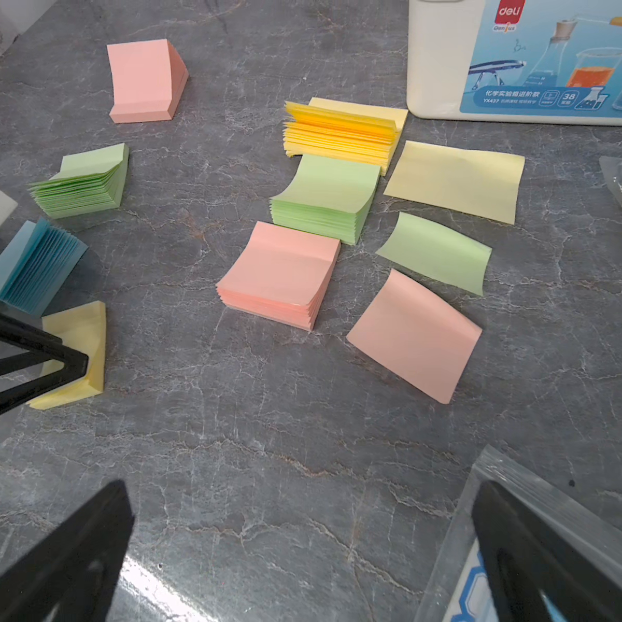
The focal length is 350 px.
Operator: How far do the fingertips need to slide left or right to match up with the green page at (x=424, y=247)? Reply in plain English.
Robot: 9.8 centimeters to the right to line up with the green page at (x=424, y=247).
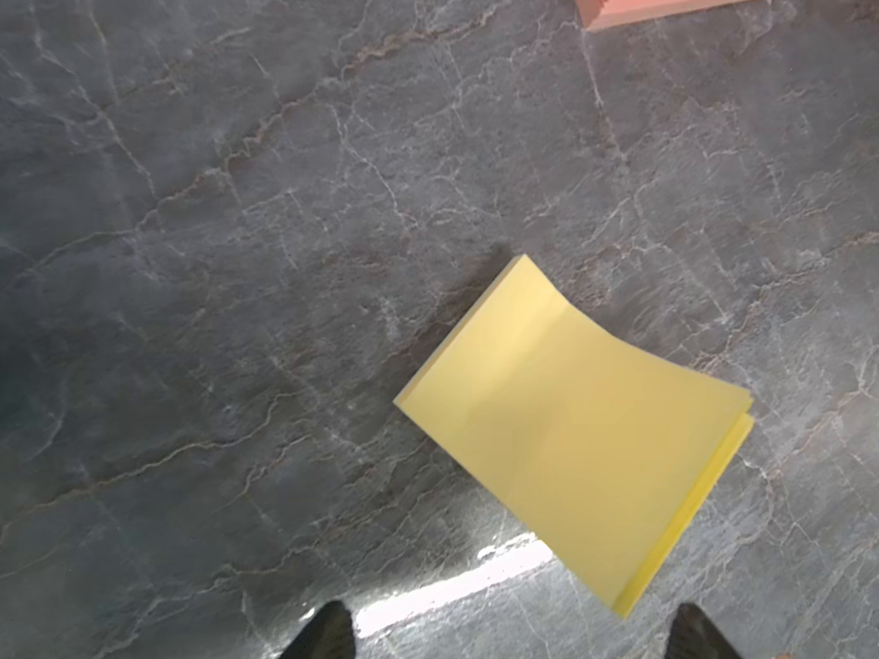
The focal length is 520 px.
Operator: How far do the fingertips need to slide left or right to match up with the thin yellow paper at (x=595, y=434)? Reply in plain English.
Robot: 2.2 centimeters to the right to line up with the thin yellow paper at (x=595, y=434).
